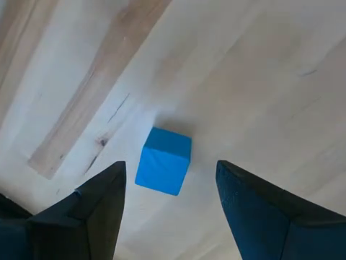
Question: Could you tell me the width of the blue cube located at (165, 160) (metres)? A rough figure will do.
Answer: 0.03 m.

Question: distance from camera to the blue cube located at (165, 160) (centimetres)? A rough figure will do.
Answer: 14 cm.

